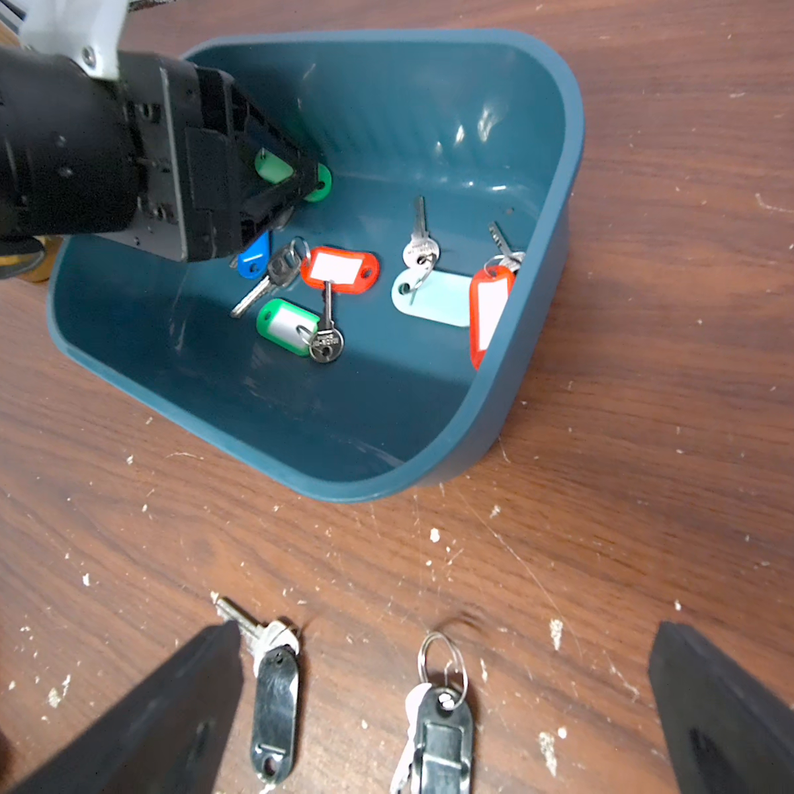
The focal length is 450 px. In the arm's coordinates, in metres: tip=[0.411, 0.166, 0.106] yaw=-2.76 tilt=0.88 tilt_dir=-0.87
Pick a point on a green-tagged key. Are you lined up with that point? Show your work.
Green-tagged key: pixel (319, 182)
Spot straight below the gripper: (507, 619)
Error right in the picture ≈ -0.098 m
Error up in the picture ≈ 0.219 m
Picture right, in the arm's axes = (cos(yaw), sin(yaw)) = (cos(-2.76), sin(-2.76)) = (-0.928, -0.372)
Picture up, in the arm's axes = (-sin(yaw), cos(yaw)) = (0.372, -0.928)
Move = error right × picture right + error up × picture up = -0.098 × (-0.928, -0.372) + 0.219 × (0.372, -0.928) = (0.172, -0.167) m
New position = tip + move = (0.411, 0.166) + (0.172, -0.167) = (0.583, -0.001) m
Distance to move = √(0.172² + (-0.167)²) = 0.240 m
Lined up (within 0.02 m)? 0.240 ≥ 0.02, so no
